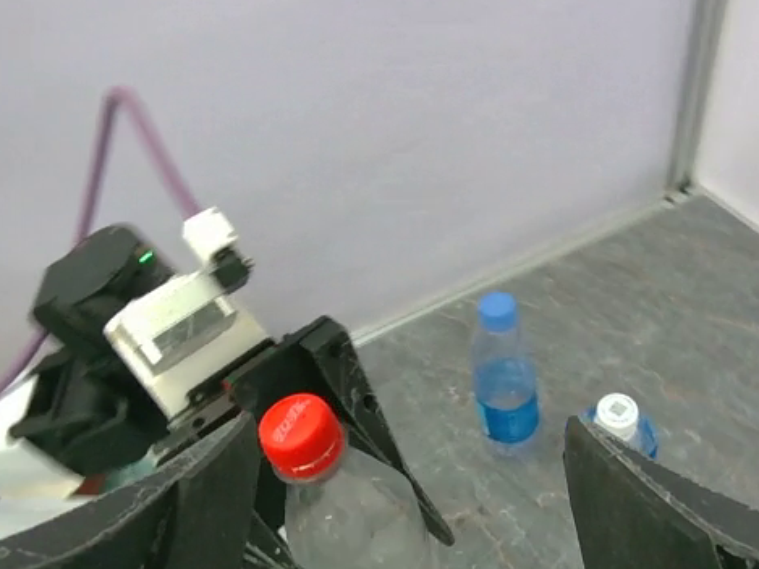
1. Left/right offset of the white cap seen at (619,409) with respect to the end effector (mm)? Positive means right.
152
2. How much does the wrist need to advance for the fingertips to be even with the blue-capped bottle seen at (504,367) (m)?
0.279
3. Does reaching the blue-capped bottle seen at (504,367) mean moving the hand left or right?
right
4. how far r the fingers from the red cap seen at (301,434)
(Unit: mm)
96
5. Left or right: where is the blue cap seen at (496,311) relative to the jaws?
right
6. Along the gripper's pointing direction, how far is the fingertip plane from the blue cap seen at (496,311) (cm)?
29.0
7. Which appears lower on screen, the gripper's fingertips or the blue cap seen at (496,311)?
the gripper's fingertips
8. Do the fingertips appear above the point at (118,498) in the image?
yes
